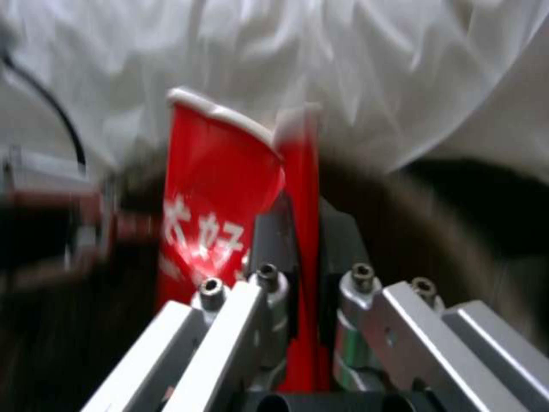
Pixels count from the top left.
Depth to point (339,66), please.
0.351 m
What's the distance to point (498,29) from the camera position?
0.321 m
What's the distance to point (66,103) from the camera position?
0.335 m
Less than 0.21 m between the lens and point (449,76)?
no
